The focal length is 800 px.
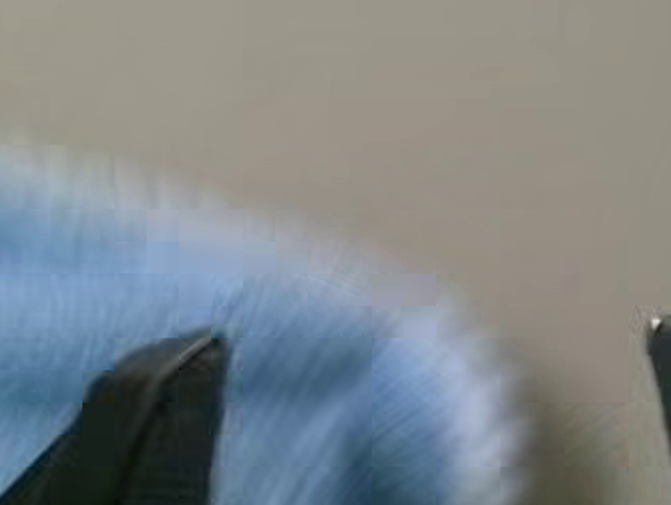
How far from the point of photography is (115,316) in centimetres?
13.1

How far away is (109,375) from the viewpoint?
0.079 metres

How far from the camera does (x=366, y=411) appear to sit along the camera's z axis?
0.114 m

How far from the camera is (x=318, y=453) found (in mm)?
111

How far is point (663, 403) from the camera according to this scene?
0.313ft

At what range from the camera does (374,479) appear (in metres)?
0.110

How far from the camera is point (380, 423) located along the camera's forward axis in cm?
11.3

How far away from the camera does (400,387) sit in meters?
0.114

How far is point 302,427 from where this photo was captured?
0.369ft
